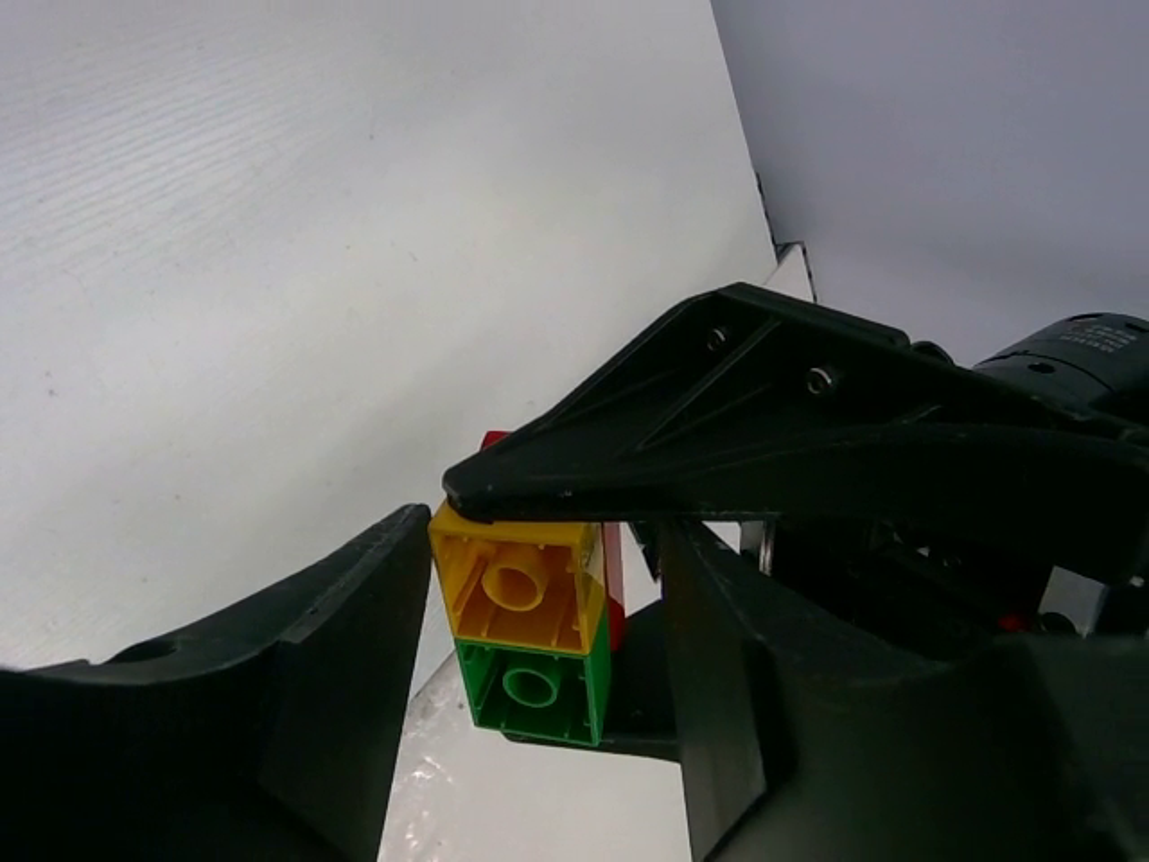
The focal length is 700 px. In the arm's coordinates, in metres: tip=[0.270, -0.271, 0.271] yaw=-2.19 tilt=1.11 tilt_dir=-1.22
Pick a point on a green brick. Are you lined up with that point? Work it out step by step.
Green brick: pixel (528, 692)
Going straight down, the gripper lands at: (541, 522)
Error right in the image ≈ 0.007 m
Error up in the image ≈ -0.042 m
Image right, in the arm's axes = (cos(yaw), sin(yaw)) = (cos(-2.19), sin(-2.19)) = (-0.580, -0.814)
Image up, in the arm's axes = (-sin(yaw), cos(yaw)) = (0.814, -0.580)
Move = error right · image right + error up · image up = 0.007 · (-0.580, -0.814) + (-0.042) · (0.814, -0.580) = (-0.038, 0.019) m
Goal = tip + move = (0.270, -0.271) + (-0.038, 0.019) = (0.232, -0.252) m
Length of the move = √((-0.038)² + 0.019²) = 0.042 m
Lined up (within 0.02 m)? 0.042 ≥ 0.02, so no
